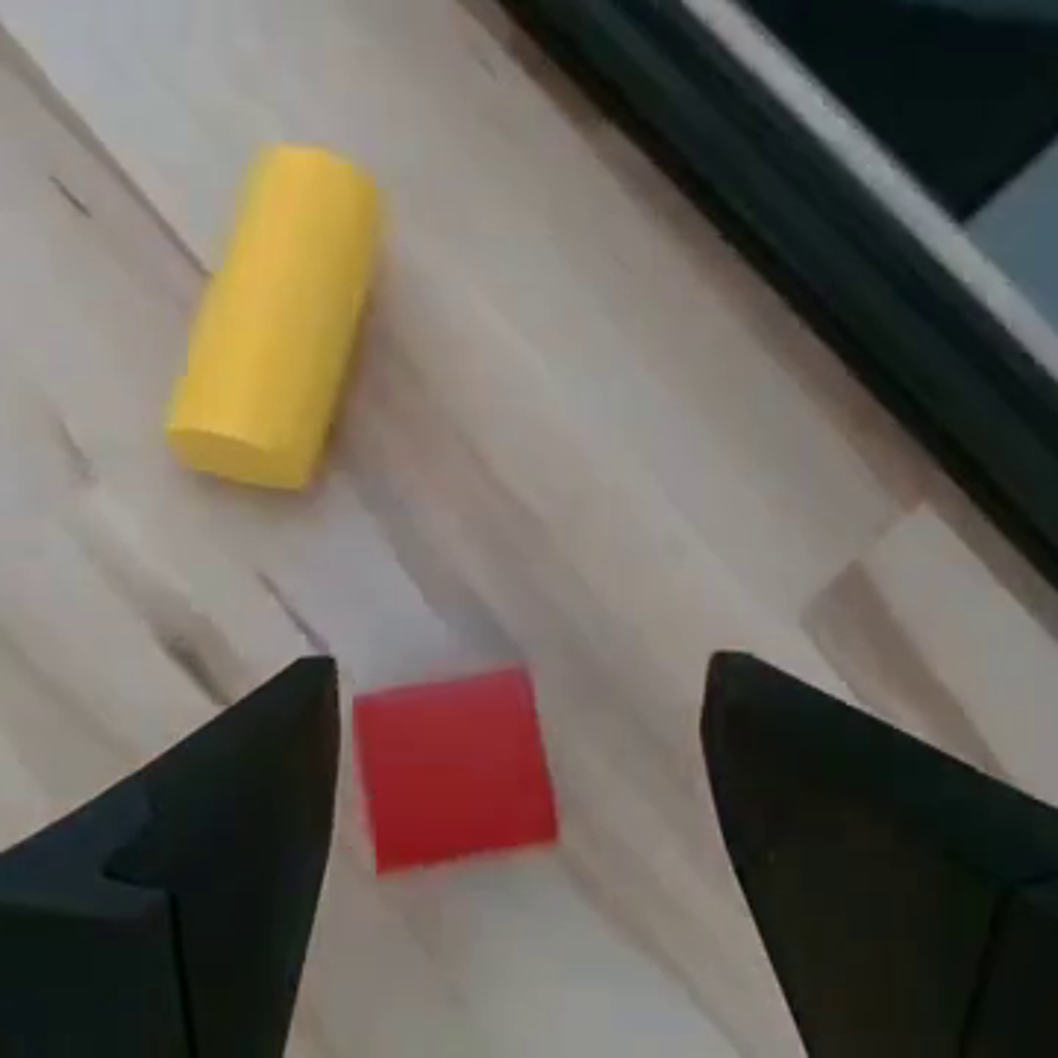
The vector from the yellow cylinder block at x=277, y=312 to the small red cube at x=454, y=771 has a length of 83mm.
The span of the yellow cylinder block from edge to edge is 28mm.
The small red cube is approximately 30mm in width.
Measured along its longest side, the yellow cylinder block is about 62mm.
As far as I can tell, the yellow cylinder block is 164mm from the camera.
